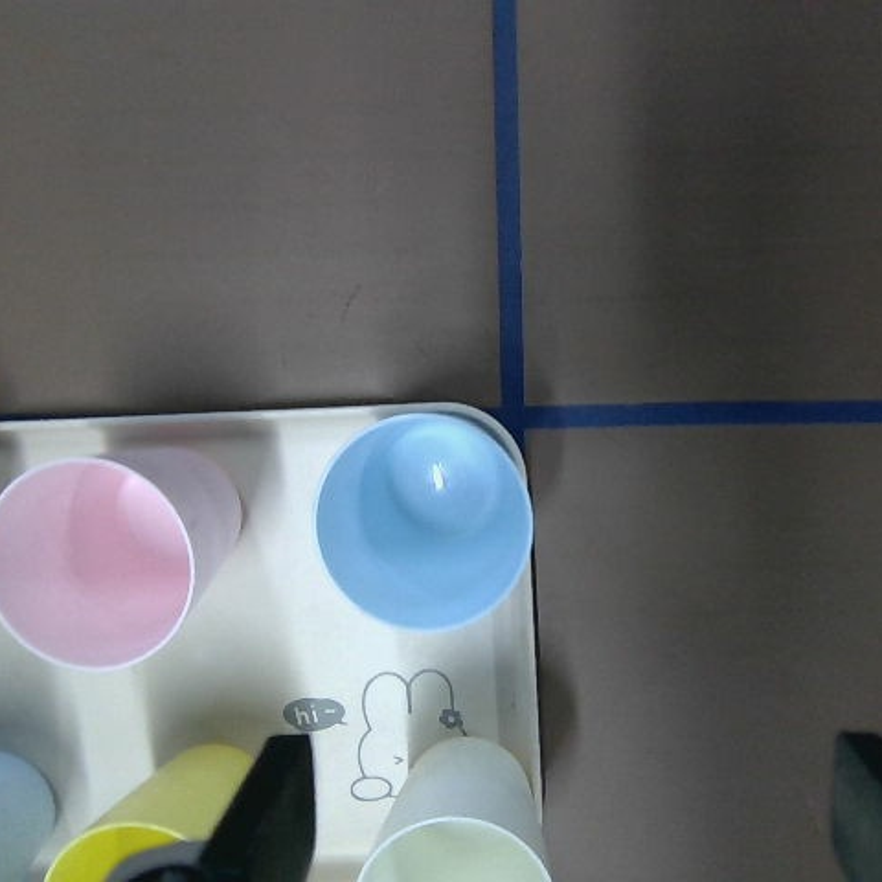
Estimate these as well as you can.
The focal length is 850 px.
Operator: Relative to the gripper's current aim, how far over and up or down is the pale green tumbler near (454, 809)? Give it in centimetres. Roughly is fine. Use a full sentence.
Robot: Depth aside, aligning with the pale green tumbler near (454, 809) needs a move of 4 centimetres left and 10 centimetres down.
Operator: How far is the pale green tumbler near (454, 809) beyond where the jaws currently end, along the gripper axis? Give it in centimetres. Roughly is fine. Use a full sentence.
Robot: Along where the gripper points, the separation between its tips and the pale green tumbler near (454, 809) is 15 centimetres.
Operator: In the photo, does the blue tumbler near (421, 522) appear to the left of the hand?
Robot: yes
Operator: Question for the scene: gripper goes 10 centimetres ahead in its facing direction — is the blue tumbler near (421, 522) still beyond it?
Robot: yes
